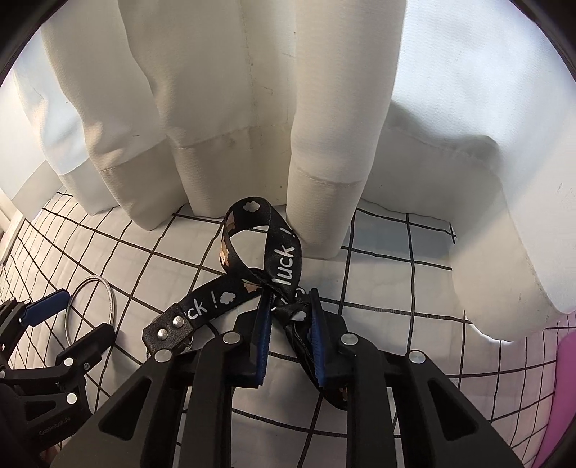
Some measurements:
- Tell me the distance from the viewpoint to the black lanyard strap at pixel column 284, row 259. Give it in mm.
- 111 mm
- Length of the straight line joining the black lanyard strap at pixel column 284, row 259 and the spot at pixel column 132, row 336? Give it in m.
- 0.118 m
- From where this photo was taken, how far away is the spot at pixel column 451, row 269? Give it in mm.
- 124 mm
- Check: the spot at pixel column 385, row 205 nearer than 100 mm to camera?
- no
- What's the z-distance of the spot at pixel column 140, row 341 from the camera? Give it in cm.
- 11.3 cm
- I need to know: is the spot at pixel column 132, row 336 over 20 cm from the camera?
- no
